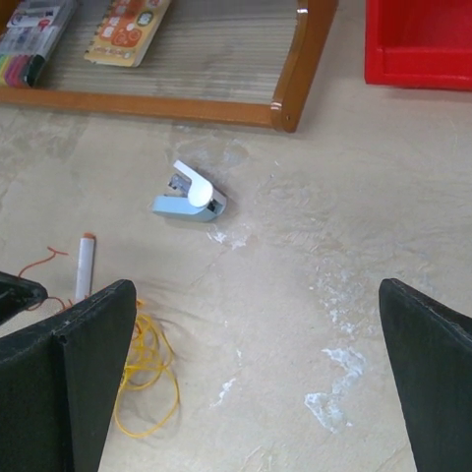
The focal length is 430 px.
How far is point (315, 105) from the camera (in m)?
0.390
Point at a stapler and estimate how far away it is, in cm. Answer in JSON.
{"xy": [199, 202], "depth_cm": 37.3}
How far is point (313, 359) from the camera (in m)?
0.323
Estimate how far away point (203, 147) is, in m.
0.425
